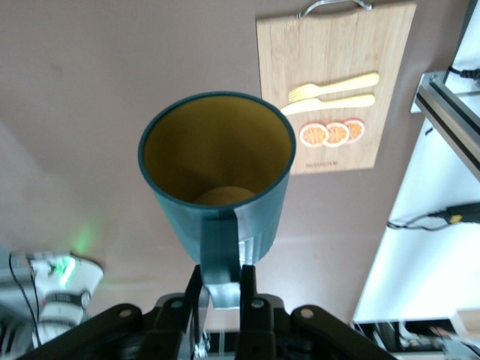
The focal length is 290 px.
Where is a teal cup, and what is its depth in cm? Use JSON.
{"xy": [217, 151], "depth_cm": 19.5}
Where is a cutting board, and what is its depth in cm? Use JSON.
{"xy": [317, 49], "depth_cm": 47.4}
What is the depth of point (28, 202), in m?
0.761
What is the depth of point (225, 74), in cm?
52.2
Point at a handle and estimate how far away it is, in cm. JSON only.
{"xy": [367, 80], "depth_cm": 50.6}
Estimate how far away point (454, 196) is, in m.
0.760
